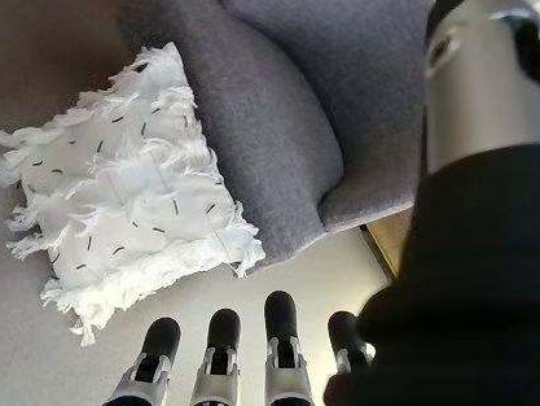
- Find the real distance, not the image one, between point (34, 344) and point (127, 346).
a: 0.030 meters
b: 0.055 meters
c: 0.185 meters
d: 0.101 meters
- c
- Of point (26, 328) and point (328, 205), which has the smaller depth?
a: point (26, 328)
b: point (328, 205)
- a
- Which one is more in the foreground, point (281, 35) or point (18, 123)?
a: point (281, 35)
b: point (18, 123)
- b
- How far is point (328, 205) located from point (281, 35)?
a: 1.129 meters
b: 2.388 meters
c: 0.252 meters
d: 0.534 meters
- d
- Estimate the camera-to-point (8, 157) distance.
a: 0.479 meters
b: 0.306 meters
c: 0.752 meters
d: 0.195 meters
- c
